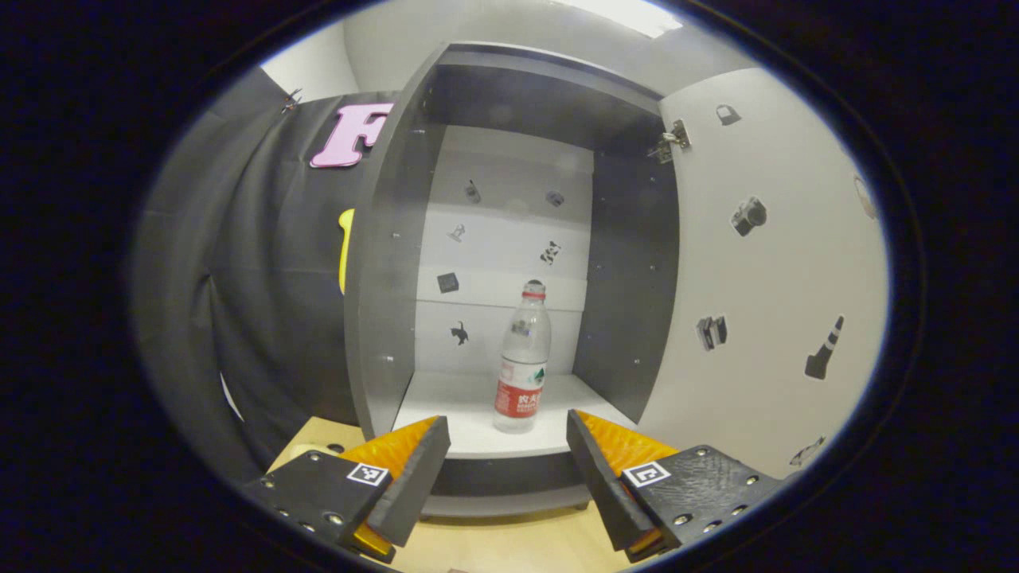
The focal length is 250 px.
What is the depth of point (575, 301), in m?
0.54
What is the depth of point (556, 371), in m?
0.54
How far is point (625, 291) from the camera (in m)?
0.40
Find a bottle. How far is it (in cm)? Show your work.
Pixel: (523, 362)
Endpoints: (500, 353), (547, 359)
Size in pixels = sqrt((547 - 500)^2 + (359 - 353)^2) = 47 px
True size ≈ 5.9 cm
Distance from the camera = focal length * true size / size in pixels = 250 * 5.9 / 47 = 31.4 cm
